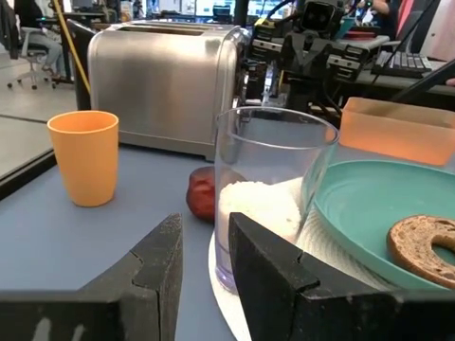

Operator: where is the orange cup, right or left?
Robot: left
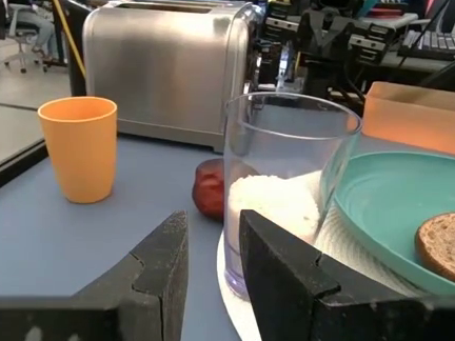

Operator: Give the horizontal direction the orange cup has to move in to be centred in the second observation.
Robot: right
